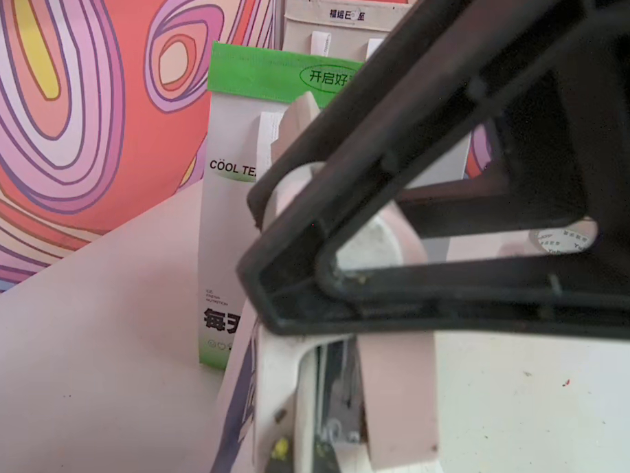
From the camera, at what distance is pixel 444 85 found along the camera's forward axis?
6.7 cm

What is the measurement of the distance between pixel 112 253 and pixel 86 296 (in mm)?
79

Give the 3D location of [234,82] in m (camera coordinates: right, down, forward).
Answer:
(-0.061, -0.110, 0.339)

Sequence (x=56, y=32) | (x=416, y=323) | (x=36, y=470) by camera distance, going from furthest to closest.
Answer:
(x=56, y=32), (x=36, y=470), (x=416, y=323)

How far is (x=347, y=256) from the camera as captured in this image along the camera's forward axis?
9.2cm

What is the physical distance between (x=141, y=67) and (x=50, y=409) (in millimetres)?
412

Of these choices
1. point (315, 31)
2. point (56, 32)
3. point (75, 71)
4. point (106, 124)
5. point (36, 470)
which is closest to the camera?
point (36, 470)

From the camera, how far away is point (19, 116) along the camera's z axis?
482 mm

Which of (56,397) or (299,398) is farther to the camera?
(56,397)

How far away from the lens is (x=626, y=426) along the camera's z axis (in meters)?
0.43

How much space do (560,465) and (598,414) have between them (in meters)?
0.07

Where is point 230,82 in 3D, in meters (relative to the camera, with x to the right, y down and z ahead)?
(-0.064, -0.110, 0.340)

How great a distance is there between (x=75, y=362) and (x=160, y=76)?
1.255 feet

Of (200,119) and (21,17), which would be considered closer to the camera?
(21,17)

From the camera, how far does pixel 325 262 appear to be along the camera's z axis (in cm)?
8.8

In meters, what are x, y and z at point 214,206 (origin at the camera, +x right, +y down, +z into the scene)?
(-0.082, -0.024, 0.369)

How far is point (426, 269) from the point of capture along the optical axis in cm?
9.2

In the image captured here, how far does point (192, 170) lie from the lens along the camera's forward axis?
74.9 cm

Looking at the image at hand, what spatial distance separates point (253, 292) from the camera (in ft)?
0.30

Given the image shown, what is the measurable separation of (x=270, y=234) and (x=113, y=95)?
57.9 cm

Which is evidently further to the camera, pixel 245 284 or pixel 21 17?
pixel 21 17

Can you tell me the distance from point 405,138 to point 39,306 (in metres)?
0.53

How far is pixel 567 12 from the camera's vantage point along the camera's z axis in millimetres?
60
